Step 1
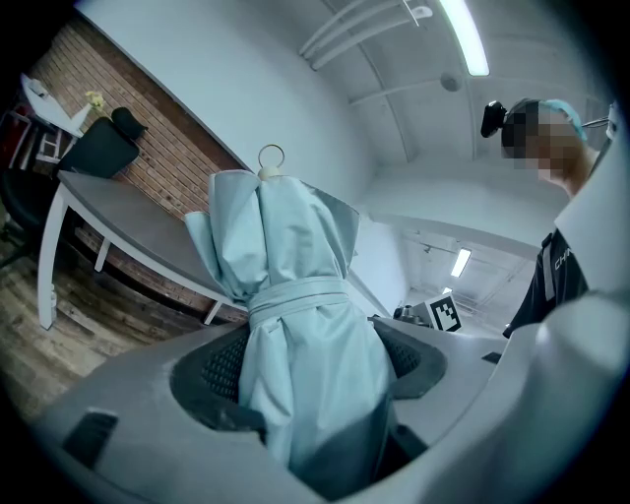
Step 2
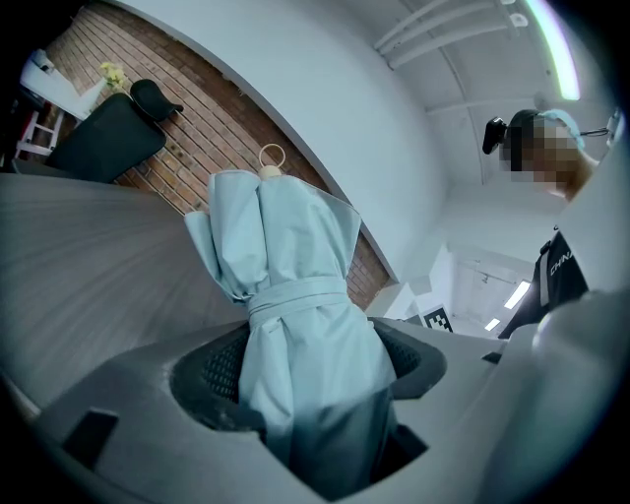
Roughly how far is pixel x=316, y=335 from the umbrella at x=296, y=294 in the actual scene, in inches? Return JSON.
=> {"estimate_in": 1.2}
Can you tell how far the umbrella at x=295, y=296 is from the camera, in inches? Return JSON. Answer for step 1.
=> {"estimate_in": 3.7}
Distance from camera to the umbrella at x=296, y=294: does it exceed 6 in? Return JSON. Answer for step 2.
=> {"estimate": false}
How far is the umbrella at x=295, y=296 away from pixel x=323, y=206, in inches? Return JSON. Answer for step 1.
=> {"estimate_in": 2.7}
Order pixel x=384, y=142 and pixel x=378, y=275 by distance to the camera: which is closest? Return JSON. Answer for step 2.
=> {"estimate": "pixel x=384, y=142"}
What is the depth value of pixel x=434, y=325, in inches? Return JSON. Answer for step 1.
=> {"estimate_in": 6.2}
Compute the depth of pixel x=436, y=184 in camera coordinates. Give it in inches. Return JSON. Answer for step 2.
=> {"estimate_in": 54.6}
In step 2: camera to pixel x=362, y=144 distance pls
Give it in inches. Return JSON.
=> {"estimate_in": 31.9}
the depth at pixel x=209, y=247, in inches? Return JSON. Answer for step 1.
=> {"estimate_in": 3.7}
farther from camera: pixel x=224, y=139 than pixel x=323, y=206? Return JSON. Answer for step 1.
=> {"estimate": true}
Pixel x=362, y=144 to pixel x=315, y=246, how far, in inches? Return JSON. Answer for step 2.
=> {"estimate_in": 40.4}
